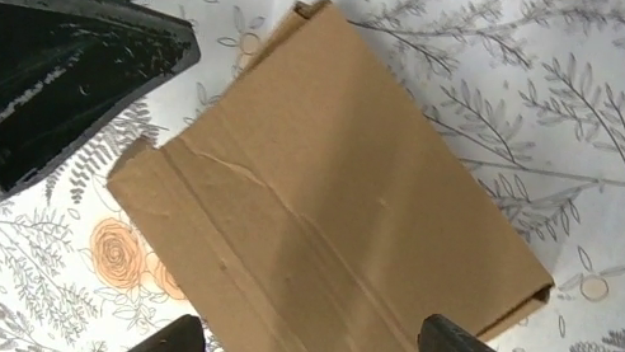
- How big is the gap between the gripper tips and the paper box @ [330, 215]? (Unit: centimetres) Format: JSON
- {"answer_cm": 5.7}
